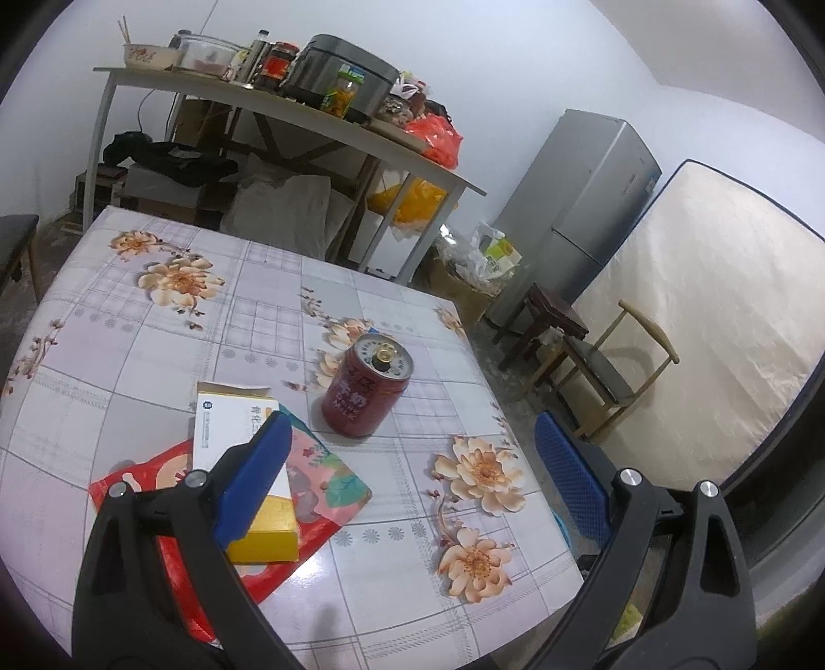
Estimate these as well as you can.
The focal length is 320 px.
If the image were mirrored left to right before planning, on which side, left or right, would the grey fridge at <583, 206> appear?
left
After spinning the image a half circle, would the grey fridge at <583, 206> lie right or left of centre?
left
